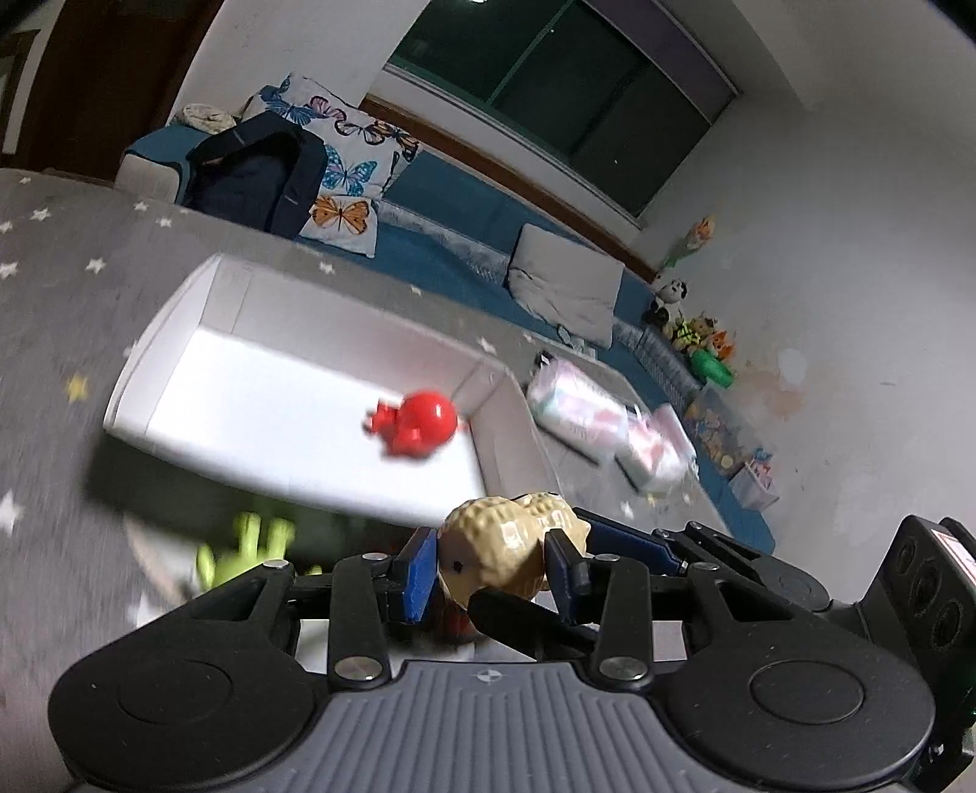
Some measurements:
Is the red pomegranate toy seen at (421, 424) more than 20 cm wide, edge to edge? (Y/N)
N
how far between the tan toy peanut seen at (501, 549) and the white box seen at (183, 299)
25.2 cm or so.
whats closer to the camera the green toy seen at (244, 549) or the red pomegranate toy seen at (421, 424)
The green toy is closer.
